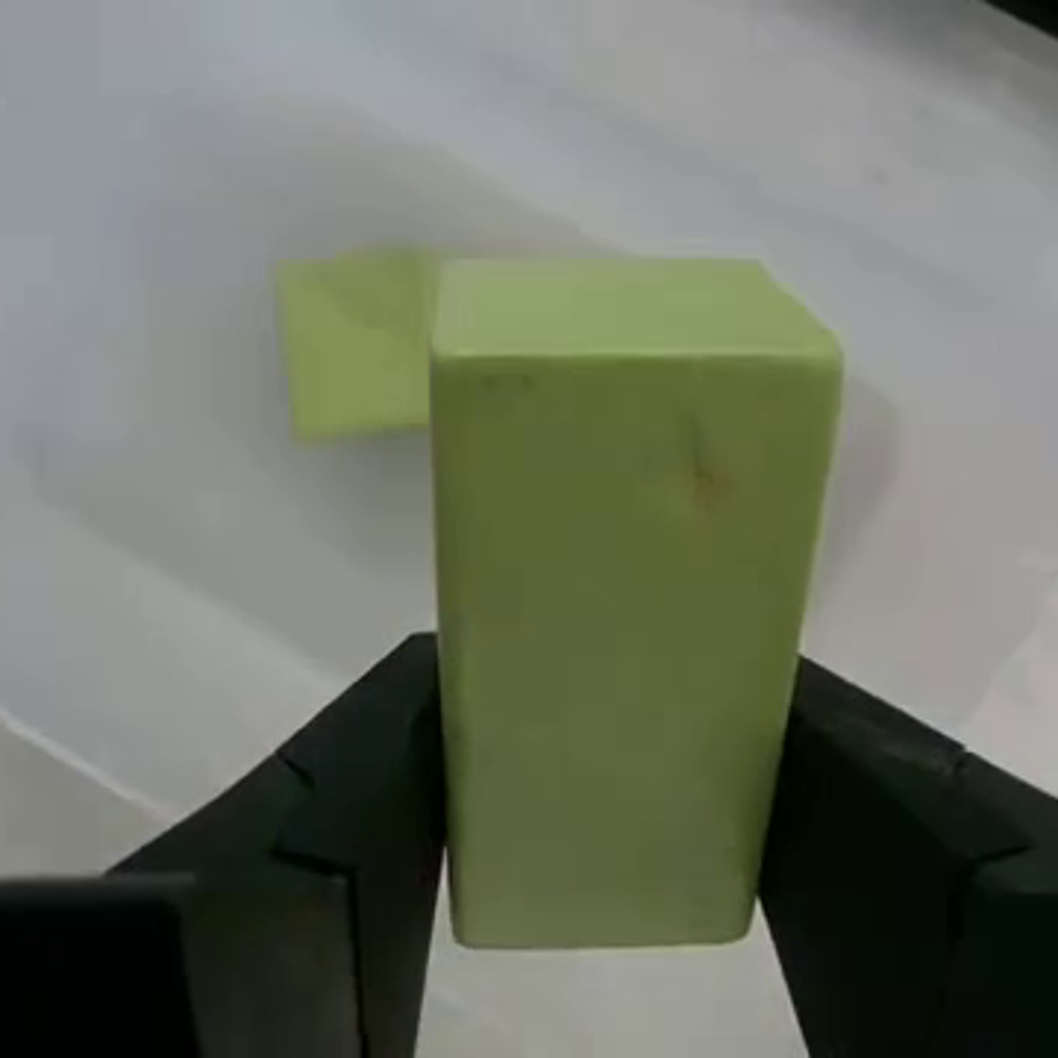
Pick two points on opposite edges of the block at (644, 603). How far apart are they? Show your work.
True span ≈ 3.0 cm
Opposite edges: (439, 603), (803, 603)
Apparent span = 803 − 439 = 364 px
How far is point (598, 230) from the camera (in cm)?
19.5
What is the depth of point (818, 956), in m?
0.081
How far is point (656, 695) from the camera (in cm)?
8.2
